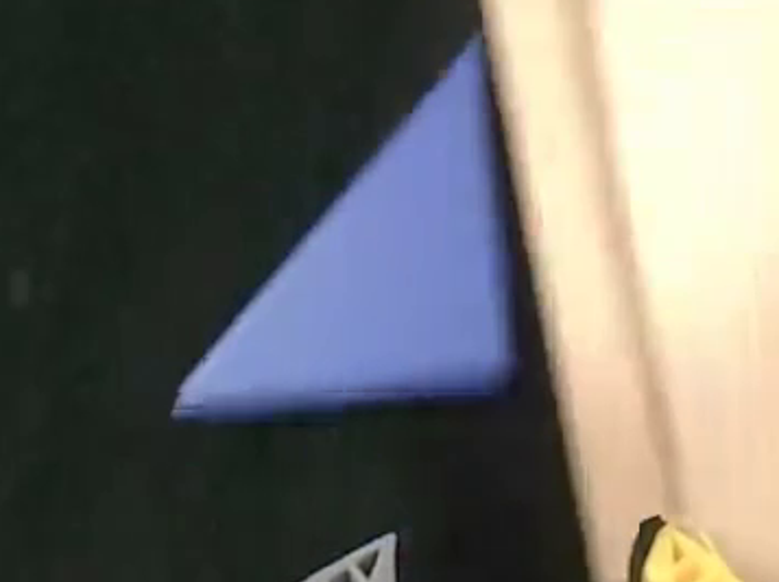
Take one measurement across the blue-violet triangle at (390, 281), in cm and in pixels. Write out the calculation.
Real size ≈ 3.4 cm
Edges: (319, 221), (509, 381)
Size in pixels = √((509 - 319)² + (381 - 221)²) = 248 px
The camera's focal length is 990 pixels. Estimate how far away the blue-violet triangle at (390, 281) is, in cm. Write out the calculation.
Depth = focal length · real size / size in pixels = 990 · 3.4 / 248 = 13.6 cm
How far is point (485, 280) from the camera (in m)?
0.134
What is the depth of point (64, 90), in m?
0.150
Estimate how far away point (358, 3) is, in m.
0.146
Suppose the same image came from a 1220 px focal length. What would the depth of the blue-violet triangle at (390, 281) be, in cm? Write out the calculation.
Depth = focal length · real size / size in pixels = 1220 · 3.4 / 248 = 16.7 cm
